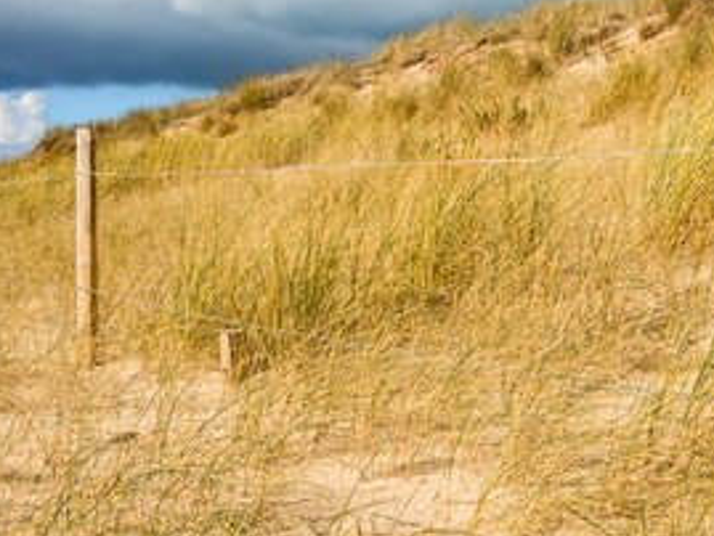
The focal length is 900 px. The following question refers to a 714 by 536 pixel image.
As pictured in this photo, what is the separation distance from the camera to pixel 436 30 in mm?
14022

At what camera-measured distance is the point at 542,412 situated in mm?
3021

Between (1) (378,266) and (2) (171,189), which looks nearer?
(1) (378,266)

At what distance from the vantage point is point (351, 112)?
37.2 ft

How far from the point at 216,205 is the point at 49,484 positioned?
3.81 m

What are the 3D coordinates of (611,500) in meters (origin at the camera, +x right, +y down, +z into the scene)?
(0.73, 0.66, 2.49)

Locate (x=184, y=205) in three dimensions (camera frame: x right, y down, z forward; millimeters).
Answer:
(-1451, -533, 7818)

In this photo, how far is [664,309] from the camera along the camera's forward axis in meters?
4.10

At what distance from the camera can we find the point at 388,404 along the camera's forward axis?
3599 mm

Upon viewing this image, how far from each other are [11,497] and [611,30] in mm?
9369

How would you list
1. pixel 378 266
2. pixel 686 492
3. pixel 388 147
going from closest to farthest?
pixel 686 492 < pixel 378 266 < pixel 388 147

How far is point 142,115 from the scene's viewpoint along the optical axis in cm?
1883

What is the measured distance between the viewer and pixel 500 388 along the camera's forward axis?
11.6ft

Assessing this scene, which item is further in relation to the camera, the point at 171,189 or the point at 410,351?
the point at 171,189

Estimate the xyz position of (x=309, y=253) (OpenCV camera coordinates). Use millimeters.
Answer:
(-242, -78, 4773)

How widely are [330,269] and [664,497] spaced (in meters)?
2.61

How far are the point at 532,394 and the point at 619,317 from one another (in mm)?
1102

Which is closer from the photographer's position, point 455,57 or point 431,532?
point 431,532

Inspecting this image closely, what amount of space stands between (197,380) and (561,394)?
209 cm

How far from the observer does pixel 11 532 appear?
2.87 meters

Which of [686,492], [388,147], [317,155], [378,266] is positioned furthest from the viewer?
[317,155]

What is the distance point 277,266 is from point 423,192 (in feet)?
3.31

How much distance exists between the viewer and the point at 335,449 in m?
3.41
